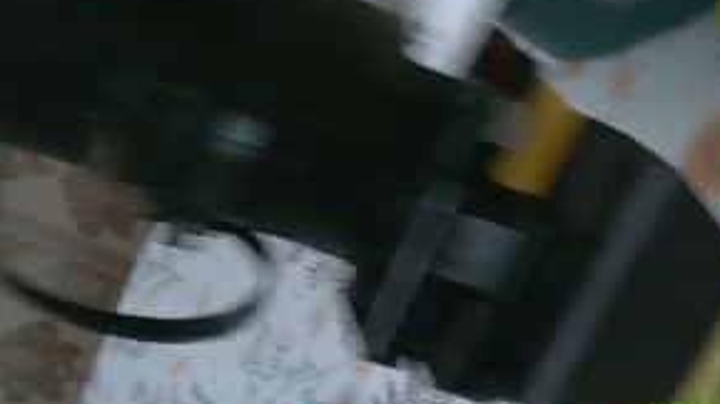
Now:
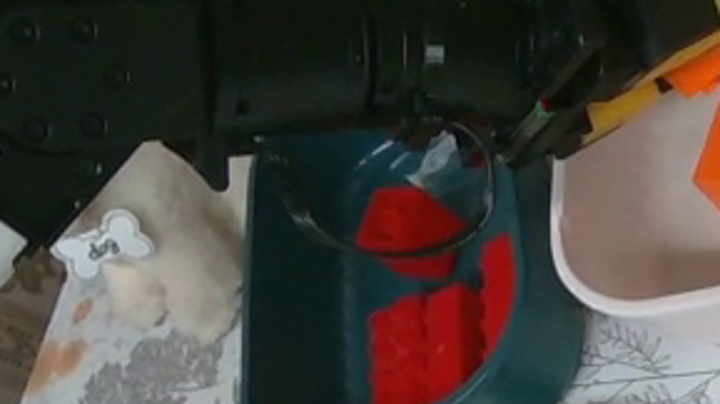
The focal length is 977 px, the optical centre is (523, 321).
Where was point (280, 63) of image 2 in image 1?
moved
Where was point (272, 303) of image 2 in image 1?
out of view
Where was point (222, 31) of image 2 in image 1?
moved
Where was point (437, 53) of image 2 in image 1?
moved
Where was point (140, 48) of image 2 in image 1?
moved
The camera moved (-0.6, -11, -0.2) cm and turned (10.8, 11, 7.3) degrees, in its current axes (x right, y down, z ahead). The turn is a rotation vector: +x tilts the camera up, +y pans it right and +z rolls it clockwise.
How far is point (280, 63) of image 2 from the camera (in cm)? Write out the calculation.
Same point in image 1: it moved, so can't triangulate
Estimated depth ≈ 28.3 cm
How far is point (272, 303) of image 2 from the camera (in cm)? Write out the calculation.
Same point in image 1: out of view, so can't triangulate
Estimated depth ≈ 49.6 cm
